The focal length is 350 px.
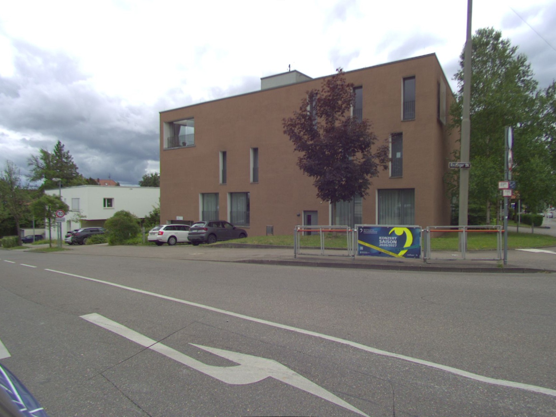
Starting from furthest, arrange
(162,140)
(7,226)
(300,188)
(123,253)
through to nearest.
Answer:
(7,226) → (162,140) → (300,188) → (123,253)

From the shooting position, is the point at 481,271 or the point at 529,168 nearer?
the point at 481,271

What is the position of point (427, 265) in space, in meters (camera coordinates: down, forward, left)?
(1.53, 9.52, -4.14)

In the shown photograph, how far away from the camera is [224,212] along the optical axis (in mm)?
27495

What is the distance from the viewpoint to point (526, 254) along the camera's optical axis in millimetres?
11439

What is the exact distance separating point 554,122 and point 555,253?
1108cm

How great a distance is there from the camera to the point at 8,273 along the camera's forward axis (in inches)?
481

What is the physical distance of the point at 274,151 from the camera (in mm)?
24825

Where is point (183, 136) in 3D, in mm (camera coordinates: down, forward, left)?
(-7330, 36460, 9865)

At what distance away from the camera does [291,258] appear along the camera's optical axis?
12032mm

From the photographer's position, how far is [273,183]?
24891 mm

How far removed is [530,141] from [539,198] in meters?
5.19

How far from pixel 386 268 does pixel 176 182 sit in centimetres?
2427

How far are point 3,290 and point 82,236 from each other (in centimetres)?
2936

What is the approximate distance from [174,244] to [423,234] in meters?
18.5

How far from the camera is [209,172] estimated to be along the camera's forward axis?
28343mm

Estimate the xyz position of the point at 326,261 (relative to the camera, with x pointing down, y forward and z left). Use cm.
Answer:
(161, 1072, -151)

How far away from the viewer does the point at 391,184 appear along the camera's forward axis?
20280 mm

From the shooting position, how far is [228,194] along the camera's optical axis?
27.4m

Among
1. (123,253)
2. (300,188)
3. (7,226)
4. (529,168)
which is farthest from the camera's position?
(7,226)

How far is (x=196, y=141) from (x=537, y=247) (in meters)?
24.1

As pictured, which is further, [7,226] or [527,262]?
[7,226]

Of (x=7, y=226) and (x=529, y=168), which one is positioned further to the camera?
(x=7, y=226)
